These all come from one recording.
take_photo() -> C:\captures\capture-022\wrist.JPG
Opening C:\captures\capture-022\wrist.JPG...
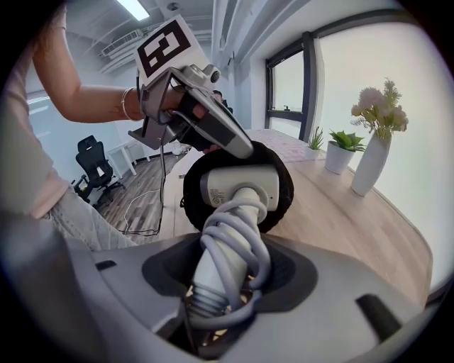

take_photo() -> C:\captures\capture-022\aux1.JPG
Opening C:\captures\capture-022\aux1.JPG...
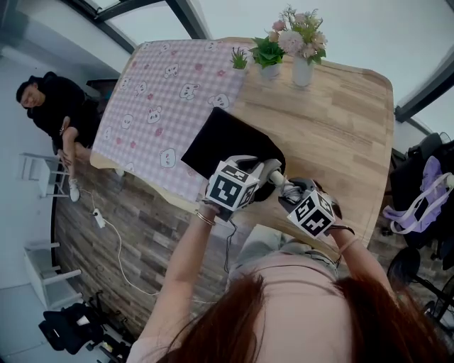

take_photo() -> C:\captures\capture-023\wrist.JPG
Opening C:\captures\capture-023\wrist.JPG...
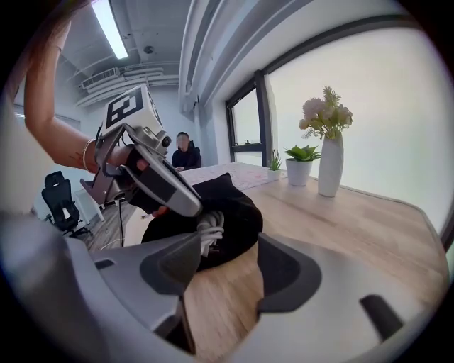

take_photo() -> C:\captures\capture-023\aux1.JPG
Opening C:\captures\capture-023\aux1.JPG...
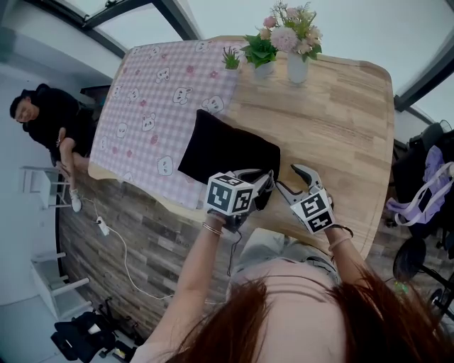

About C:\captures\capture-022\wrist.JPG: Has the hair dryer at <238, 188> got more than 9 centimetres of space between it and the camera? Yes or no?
Yes
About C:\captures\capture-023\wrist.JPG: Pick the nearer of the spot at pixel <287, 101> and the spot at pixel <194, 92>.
The spot at pixel <287, 101>
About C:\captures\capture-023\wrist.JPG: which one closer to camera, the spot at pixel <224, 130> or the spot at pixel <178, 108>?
The spot at pixel <224, 130>
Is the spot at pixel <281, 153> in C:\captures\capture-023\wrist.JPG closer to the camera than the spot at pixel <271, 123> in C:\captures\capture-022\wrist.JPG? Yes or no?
Yes
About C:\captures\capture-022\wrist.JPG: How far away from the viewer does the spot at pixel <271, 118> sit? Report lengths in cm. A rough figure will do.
About 163 centimetres
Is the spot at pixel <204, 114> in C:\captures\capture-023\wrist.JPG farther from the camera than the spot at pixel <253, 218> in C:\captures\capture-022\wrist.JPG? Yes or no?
Yes
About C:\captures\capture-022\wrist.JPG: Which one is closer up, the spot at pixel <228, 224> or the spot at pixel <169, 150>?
The spot at pixel <228, 224>
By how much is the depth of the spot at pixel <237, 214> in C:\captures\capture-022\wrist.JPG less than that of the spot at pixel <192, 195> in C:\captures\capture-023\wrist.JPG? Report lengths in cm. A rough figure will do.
4 centimetres
